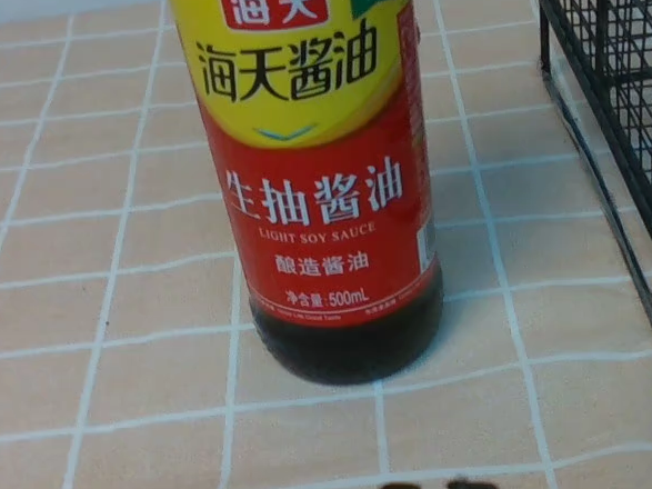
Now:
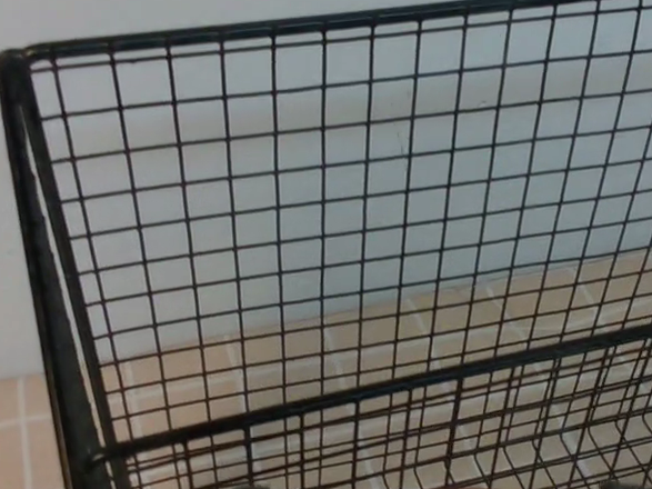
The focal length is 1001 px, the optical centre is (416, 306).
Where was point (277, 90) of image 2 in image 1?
out of view
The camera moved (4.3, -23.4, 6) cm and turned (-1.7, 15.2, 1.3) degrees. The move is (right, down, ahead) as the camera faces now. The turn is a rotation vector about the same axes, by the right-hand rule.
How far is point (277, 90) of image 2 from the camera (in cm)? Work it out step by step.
Same point in image 1: out of view, so can't triangulate
Depth by eye ≈ 38.9 cm
